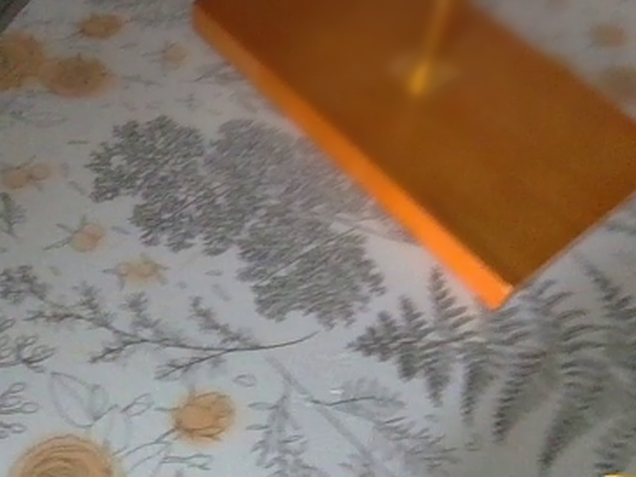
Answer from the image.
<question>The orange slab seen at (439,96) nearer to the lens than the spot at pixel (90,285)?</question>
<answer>no</answer>
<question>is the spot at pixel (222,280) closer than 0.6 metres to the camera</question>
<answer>yes</answer>
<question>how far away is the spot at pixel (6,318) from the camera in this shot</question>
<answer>0.256 metres</answer>
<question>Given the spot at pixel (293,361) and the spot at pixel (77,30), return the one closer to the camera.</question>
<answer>the spot at pixel (293,361)</answer>
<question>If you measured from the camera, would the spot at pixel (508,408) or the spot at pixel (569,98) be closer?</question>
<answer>the spot at pixel (508,408)</answer>
